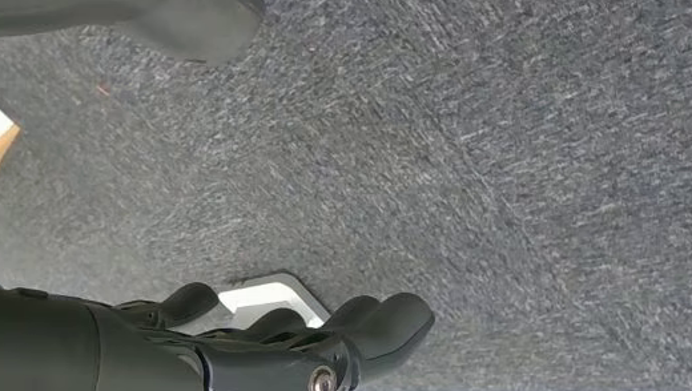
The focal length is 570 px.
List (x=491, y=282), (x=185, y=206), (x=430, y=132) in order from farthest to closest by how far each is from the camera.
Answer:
(x=185, y=206), (x=491, y=282), (x=430, y=132)

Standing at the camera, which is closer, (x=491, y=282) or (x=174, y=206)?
(x=491, y=282)

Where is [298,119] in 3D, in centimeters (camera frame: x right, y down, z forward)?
(-8.7, -13.4, 102.4)

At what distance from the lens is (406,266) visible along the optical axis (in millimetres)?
1210

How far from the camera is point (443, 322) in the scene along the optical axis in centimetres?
129.8

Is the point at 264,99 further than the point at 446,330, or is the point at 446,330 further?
the point at 446,330

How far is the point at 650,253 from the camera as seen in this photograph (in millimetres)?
939

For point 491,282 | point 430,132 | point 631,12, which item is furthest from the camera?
point 491,282

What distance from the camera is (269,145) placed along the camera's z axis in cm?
110.4

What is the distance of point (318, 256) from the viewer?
1309mm

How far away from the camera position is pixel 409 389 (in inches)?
63.28

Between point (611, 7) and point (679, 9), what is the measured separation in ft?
0.21

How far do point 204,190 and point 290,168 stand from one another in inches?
11.26

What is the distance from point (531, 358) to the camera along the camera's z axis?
126.5 centimetres

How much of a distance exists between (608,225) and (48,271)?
2067 millimetres

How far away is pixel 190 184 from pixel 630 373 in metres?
0.99

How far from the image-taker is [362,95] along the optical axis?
36.61 inches

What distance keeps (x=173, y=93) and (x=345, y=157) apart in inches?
14.40

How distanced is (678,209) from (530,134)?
22.5 cm

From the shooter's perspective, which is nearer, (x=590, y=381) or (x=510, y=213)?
(x=510, y=213)

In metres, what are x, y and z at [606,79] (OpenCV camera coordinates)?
(0.318, -0.143, 0.769)

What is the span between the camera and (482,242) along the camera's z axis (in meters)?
1.07

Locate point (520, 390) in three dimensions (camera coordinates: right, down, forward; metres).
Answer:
(0.404, 0.458, 1.376)
